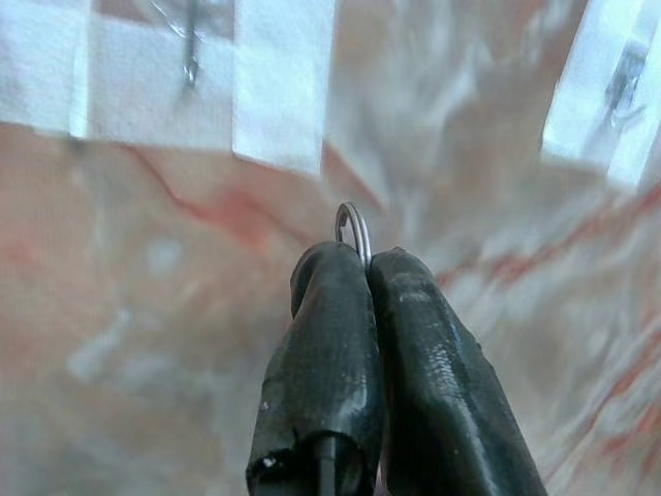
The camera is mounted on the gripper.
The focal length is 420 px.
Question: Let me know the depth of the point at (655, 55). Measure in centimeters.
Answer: Roughly 21.3 centimeters from the viewpoint.

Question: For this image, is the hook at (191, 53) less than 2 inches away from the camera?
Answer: Nope.

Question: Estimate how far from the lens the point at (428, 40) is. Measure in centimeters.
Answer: Roughly 15.9 centimeters.

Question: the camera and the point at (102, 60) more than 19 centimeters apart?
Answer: Nope.

